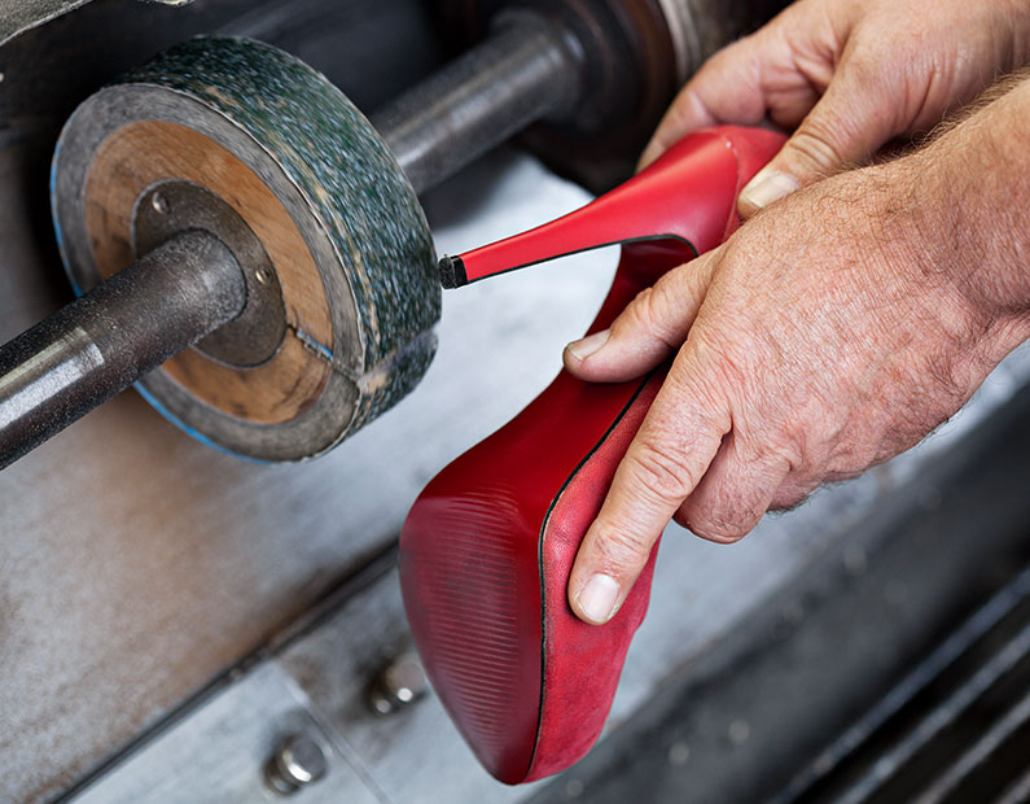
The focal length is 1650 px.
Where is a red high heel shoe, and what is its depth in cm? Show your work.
Position in the image: (556, 484)
Edge pixels: (473, 748), (680, 141)
Apparent size = √((680 − 473)² + (748 − 141)²) = 641 px
Actual size ≈ 20.3 cm
Depth = focal length × actual size / apparent size = 1650 × 20.3 / 641 = 52.3 cm
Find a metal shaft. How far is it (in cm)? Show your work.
Position in the image: (481, 97)
Edge pixels: (395, 154), (572, 40)
Apparent size = √((572 − 395)² + (154 − 40)²) = 211 px
Actual size ≈ 8.1 cm
Depth = focal length × actual size / apparent size = 1650 × 8.1 / 211 = 63.3 cm
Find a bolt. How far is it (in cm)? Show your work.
Position in the image: (297, 764)
Edge pixels: (268, 785), (321, 743)
Apparent size = √((321 − 268)² + (785 − 743)²) = 68 px
Actual size ≈ 2.4 cm
Depth = focal length × actual size / apparent size = 1650 × 2.4 / 68 = 58.2 cm
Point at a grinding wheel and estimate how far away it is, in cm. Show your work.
Position in the image: (277, 230)
Edge pixels: (145, 66), (375, 416)
Apparent size = √((375 − 145)² + (416 − 66)²) = 419 px
Actual size ≈ 13.4 cm
Depth = focal length × actual size / apparent size = 1650 × 13.4 / 419 = 52.8 cm
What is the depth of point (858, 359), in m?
0.501
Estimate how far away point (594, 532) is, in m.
0.503
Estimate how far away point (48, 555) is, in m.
0.578
